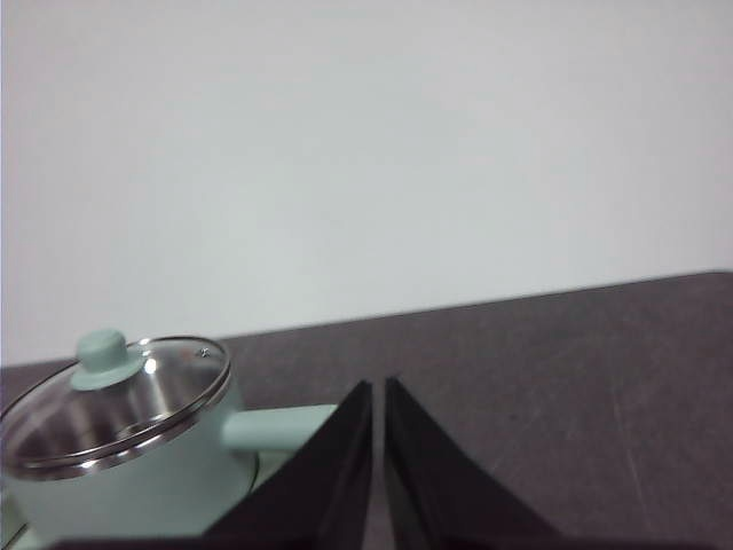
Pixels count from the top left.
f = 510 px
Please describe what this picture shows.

A pale green pot with a transparent cover stands at the left, in front of a dark brown surface and a plain pale wall, with dark gripper fingers visible at the bottom.

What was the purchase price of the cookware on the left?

The photo cannot reveal its price.

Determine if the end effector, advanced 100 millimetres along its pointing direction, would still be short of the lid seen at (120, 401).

Yes

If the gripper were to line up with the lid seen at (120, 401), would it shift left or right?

Left

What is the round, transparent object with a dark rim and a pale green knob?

A glass lid.

